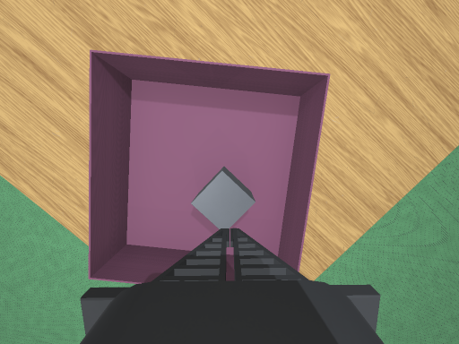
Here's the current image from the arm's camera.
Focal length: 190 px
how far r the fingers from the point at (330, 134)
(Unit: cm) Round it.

Distance is 22 cm.

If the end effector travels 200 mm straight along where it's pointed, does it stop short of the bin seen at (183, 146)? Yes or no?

No

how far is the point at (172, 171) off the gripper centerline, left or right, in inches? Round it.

Maybe 3 in to the left.

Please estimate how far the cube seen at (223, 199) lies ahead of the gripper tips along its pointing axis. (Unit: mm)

The cube seen at (223, 199): 88 mm.

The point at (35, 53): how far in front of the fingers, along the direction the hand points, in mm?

Roughly 157 mm.

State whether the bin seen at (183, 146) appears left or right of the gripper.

Confirmed: left.

